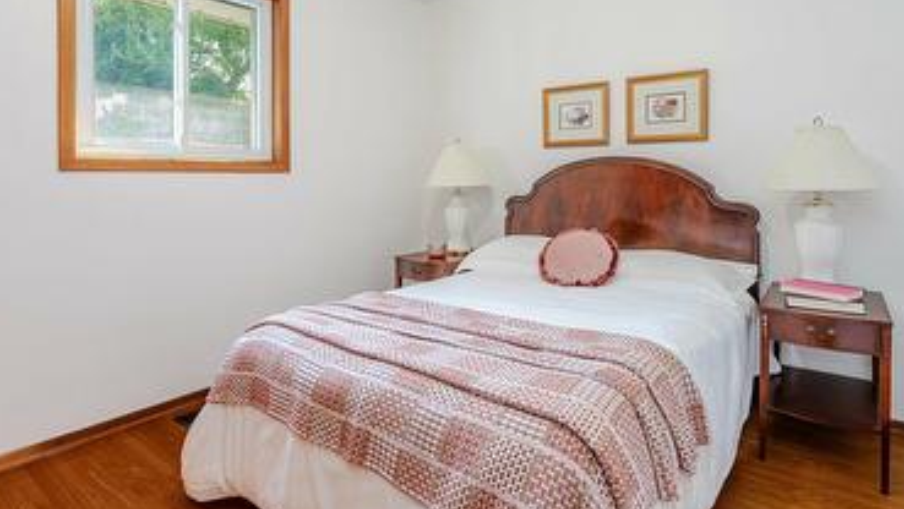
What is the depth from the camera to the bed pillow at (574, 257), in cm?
240.8
